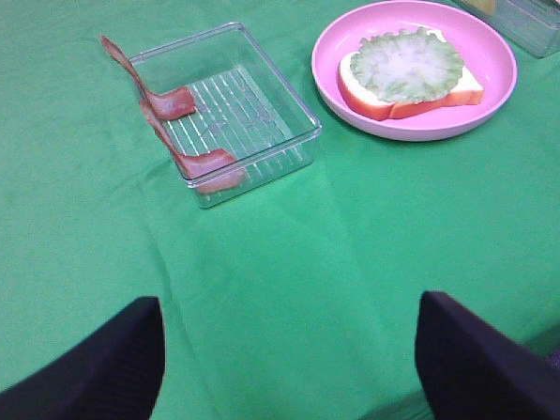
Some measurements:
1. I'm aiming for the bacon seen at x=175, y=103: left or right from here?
left
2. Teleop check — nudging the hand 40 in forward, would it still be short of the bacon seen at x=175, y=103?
No.
